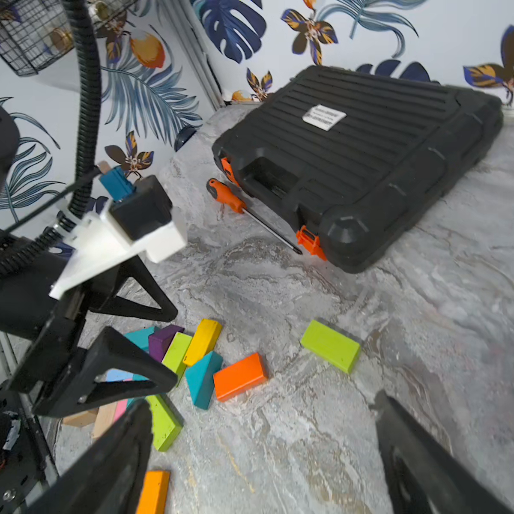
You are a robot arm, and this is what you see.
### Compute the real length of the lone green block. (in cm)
6.2 centimetres

